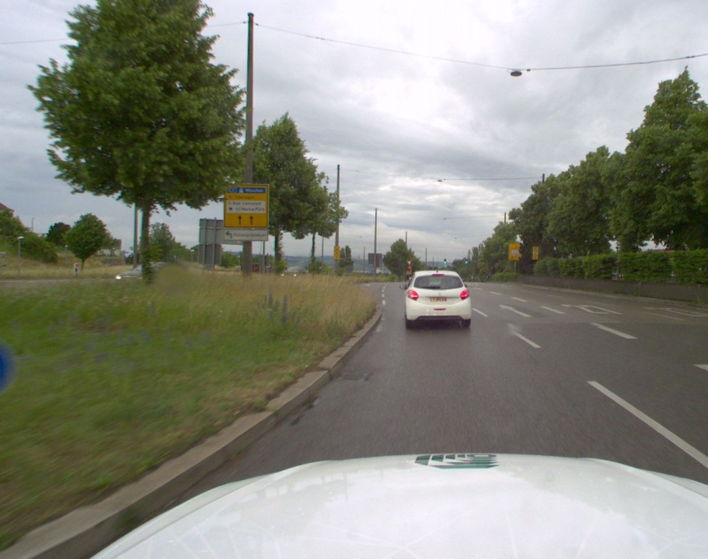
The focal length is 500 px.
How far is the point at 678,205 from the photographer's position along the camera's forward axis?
2375 cm

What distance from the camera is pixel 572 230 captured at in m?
37.2

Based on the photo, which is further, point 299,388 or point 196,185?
point 196,185

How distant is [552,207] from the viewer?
4495 centimetres

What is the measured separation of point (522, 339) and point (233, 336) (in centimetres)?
587

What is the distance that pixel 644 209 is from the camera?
2648 centimetres

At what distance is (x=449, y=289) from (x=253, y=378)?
6440 millimetres

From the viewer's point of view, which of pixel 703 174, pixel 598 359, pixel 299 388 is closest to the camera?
pixel 299 388

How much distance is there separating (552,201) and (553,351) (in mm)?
42484

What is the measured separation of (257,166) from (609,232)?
25.3m

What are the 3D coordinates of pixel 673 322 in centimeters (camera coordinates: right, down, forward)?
(931, 126, 1309)

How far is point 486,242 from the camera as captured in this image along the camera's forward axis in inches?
2979

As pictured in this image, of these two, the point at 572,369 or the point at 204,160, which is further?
the point at 204,160

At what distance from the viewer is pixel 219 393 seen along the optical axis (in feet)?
19.1

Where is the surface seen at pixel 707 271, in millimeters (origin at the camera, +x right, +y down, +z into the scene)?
(15937, -320, 19970)

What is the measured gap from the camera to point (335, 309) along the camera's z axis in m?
12.8

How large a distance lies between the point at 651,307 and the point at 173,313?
1866 cm

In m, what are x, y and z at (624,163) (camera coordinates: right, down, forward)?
(16.25, -6.88, 27.30)

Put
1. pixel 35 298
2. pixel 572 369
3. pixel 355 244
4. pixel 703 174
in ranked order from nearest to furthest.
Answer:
pixel 572 369, pixel 35 298, pixel 703 174, pixel 355 244

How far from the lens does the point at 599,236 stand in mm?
35287

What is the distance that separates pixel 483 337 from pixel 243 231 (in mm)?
13402

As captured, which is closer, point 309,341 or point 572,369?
point 572,369

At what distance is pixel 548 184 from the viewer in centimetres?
4615
